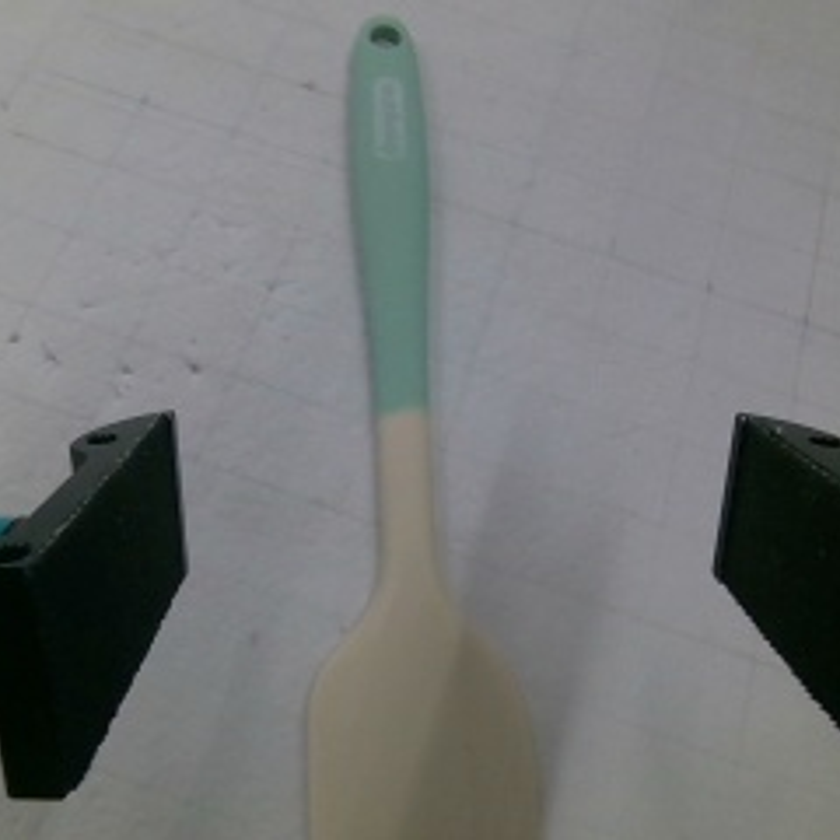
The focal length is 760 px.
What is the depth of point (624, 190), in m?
0.18
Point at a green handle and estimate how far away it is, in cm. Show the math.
Position in the image: (390, 159)
Opposite edges: (353, 218), (427, 214)
Size in pixels = √((427 - 353)² + (218 - 214)²) = 74 px
Real size ≈ 1.7 cm
Distance = focal length × real size / size in pixels = 760 × 1.7 / 74 = 17.5 cm
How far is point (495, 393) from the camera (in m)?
0.17
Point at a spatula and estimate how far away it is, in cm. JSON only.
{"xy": [421, 729], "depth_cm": 14.2}
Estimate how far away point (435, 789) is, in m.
0.14
